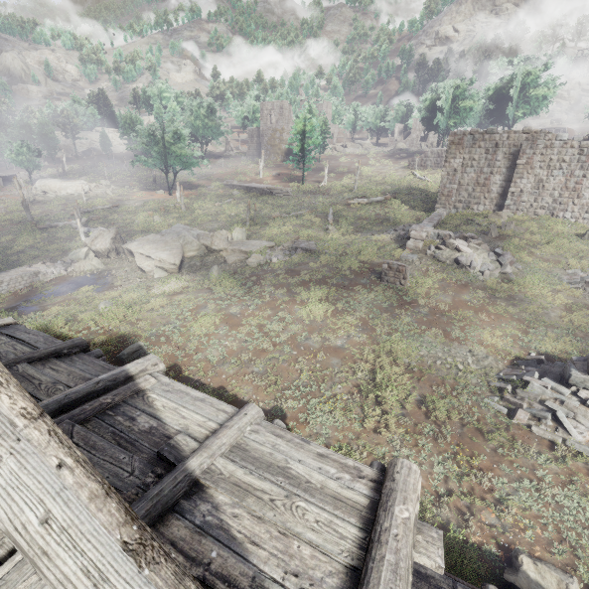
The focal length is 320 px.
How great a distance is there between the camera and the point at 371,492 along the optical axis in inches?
143

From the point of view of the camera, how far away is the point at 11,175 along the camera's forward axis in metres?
63.0

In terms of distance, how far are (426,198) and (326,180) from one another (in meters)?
17.5

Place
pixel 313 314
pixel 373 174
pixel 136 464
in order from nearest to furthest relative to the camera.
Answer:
1. pixel 136 464
2. pixel 313 314
3. pixel 373 174

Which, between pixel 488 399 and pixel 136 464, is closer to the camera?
pixel 136 464

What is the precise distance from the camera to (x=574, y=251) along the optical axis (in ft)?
64.5

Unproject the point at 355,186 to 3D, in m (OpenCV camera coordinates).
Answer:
(7.72, -13.83, 40.71)

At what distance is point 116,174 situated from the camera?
6574 centimetres

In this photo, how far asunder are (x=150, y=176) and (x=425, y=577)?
239ft

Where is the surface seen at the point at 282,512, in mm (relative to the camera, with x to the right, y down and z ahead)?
(-123, 2209, 3222)

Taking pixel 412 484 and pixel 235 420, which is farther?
pixel 235 420

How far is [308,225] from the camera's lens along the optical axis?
1091 inches

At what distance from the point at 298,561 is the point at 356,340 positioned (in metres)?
10.6

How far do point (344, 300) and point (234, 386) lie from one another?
22.7 feet

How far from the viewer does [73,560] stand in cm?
152

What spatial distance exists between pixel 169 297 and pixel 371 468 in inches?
564

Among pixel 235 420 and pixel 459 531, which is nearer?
pixel 235 420

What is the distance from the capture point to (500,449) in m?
8.97

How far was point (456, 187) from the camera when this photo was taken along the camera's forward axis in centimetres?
2661

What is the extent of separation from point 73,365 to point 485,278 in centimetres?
1807

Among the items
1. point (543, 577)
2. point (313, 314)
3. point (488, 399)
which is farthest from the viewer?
point (313, 314)

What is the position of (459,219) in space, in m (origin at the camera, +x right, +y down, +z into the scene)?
(13.00, -5.95, 25.20)

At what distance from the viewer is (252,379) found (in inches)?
442
